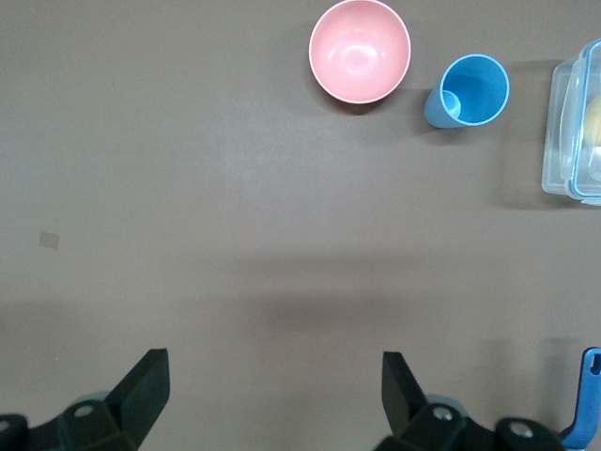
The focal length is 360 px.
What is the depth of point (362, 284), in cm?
56.7
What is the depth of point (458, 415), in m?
0.103
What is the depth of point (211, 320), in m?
0.576
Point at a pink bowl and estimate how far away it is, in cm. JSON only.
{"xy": [360, 44], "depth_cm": 51.8}
